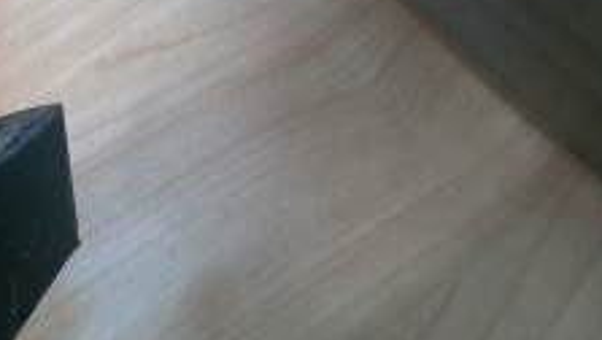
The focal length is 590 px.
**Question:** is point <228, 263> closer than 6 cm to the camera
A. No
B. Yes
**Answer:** A

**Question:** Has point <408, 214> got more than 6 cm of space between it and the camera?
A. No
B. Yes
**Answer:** B

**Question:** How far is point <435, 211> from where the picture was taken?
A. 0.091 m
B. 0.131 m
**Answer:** B

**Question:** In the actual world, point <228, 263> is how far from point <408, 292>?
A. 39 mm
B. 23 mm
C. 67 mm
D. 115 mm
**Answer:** A

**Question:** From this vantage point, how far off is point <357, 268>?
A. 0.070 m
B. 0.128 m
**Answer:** B

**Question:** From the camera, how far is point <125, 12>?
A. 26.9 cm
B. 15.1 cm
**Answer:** B

